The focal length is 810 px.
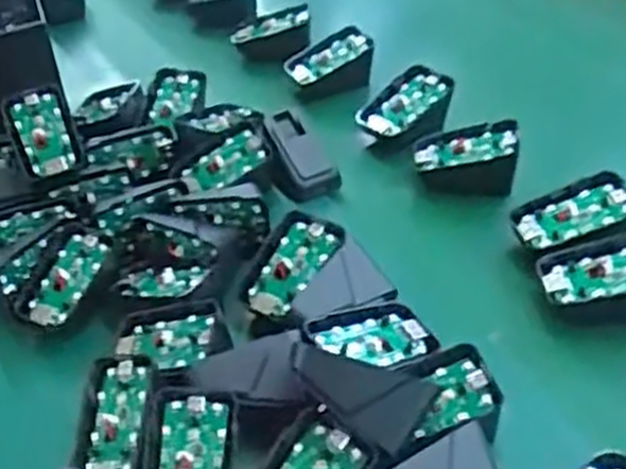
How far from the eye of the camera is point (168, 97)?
0.621 metres

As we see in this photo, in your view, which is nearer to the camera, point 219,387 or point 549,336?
point 219,387

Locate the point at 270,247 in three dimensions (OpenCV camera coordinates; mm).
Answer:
(-27, 8, 494)

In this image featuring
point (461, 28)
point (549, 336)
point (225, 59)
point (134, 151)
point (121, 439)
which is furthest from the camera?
point (461, 28)

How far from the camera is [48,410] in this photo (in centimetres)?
49.1

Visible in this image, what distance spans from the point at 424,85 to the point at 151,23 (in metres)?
0.315

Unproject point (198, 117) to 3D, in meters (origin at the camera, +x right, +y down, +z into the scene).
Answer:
(-0.087, -0.087, 0.606)

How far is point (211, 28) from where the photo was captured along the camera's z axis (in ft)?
2.500

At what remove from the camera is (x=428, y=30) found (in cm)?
95.3

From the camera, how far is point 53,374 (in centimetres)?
48.9

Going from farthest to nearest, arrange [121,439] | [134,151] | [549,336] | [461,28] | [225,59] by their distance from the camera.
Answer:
[461,28] → [225,59] → [134,151] → [549,336] → [121,439]

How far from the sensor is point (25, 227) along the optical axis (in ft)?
1.685

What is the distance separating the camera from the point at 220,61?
75.2cm

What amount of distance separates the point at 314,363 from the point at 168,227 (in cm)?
17.1

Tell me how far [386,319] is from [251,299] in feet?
0.257

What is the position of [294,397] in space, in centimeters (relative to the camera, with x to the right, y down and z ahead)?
(-1.0, 8.3, 41.0)

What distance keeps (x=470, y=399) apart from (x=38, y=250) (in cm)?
27.2

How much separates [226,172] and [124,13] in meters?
0.357

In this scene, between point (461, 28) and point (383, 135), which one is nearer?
point (383, 135)

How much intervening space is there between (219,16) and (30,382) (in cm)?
41.2

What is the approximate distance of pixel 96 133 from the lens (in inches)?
23.58

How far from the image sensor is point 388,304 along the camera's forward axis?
0.462m

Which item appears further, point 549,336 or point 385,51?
point 385,51
